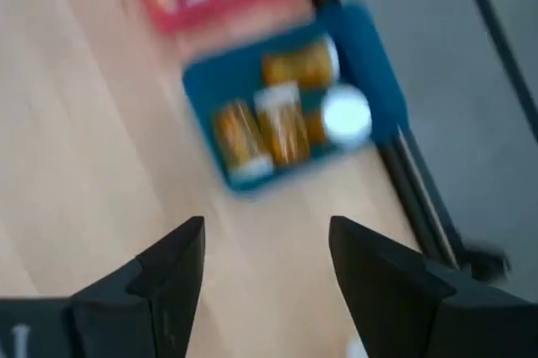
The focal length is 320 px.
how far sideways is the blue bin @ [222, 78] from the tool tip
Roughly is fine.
2 centimeters left

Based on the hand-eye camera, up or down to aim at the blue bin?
up

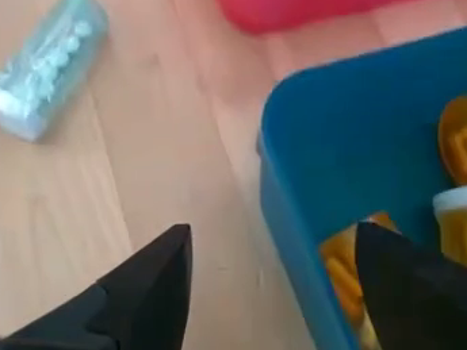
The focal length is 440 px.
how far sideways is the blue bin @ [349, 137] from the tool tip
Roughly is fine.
4 centimeters right

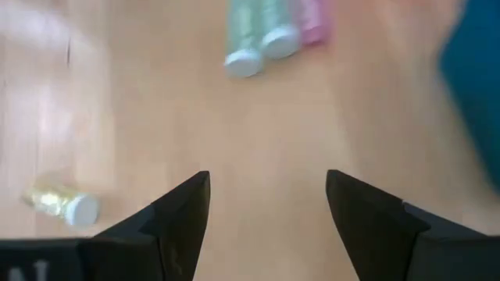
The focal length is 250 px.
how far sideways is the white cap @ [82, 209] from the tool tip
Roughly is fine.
14 centimeters left

